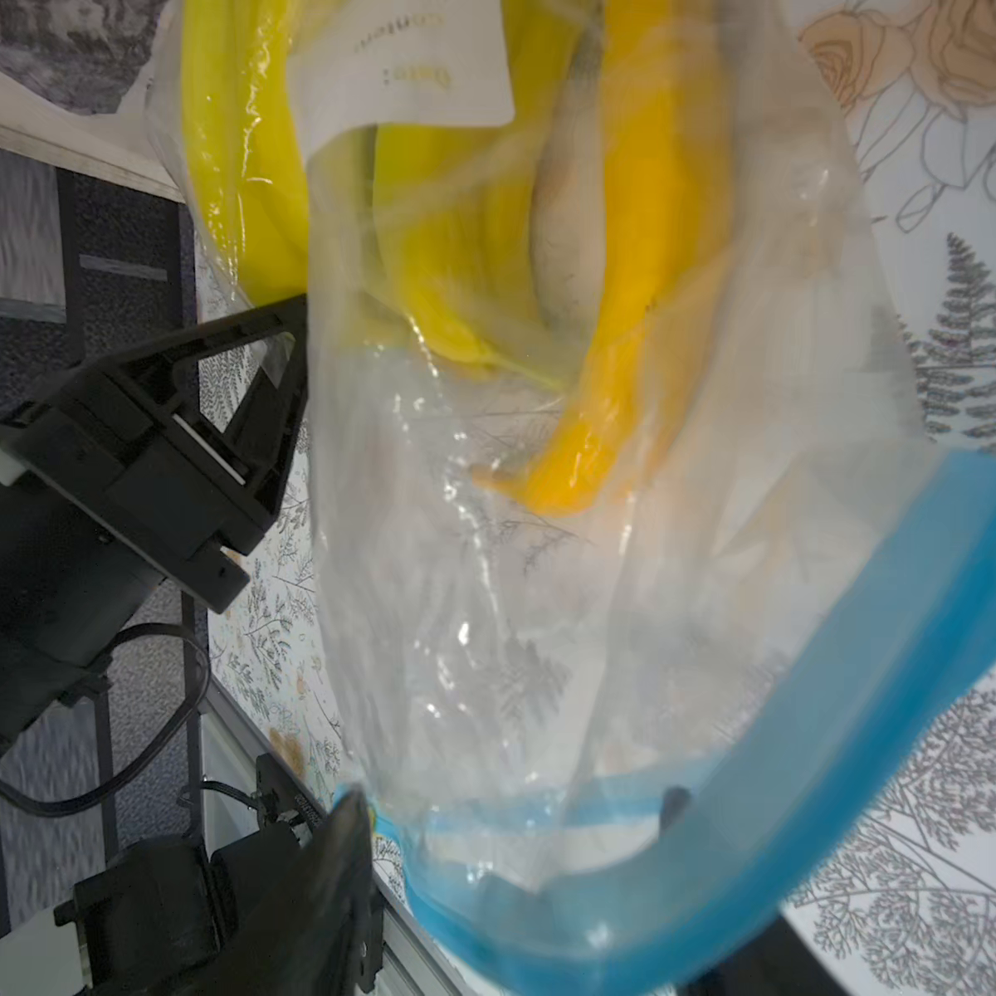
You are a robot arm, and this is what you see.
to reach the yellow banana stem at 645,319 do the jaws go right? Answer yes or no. Yes.
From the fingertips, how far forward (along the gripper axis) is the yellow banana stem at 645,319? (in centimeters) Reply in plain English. The approach depth from the fingertips to the yellow banana stem at 645,319 is about 10.3 centimeters.
